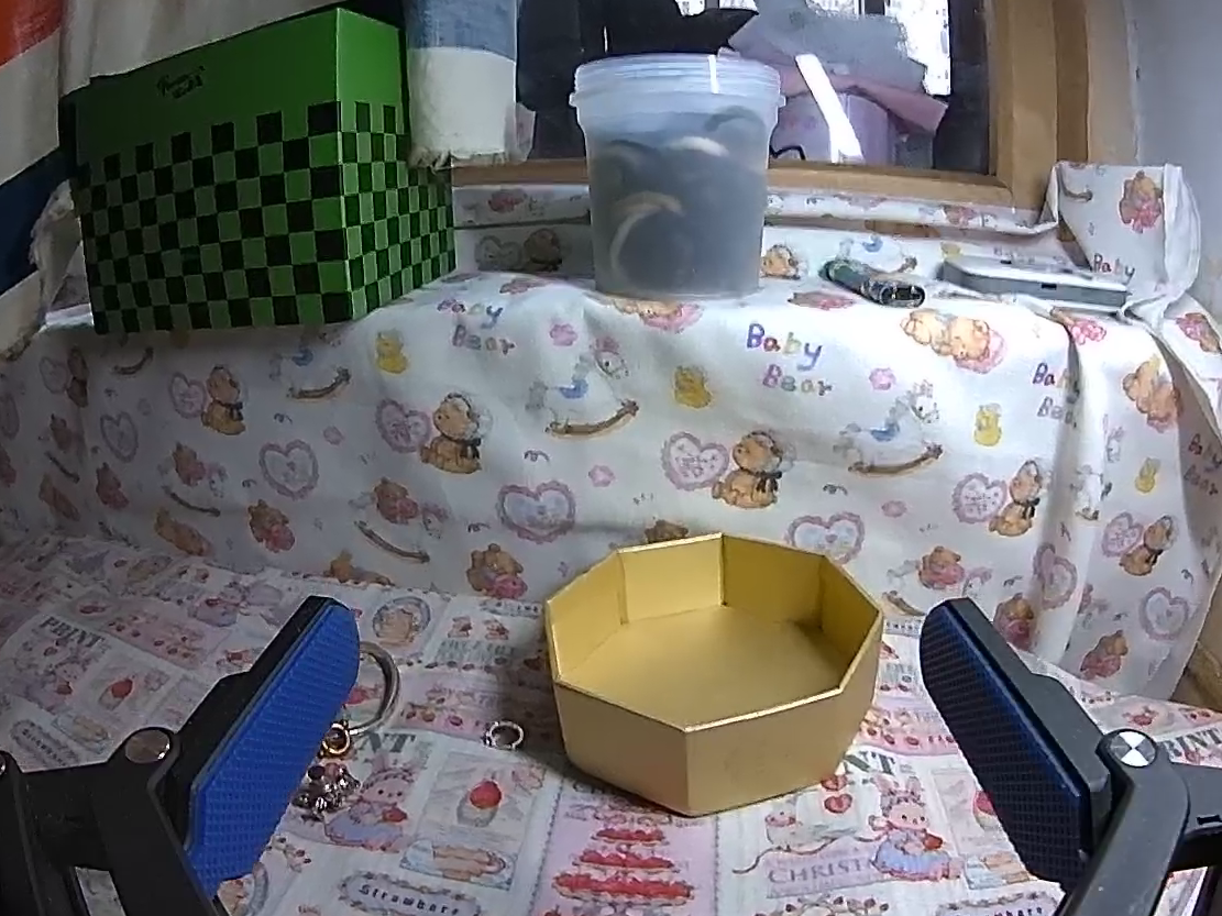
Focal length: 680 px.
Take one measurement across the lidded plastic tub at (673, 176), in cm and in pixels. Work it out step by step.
Real size: about 7.8 cm
Opposite edges: (586, 172), (767, 172)
Size in the image = 767 - 586 = 181 px
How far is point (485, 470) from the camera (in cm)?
29.2
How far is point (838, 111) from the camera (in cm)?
41.5
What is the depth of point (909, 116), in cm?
42.6
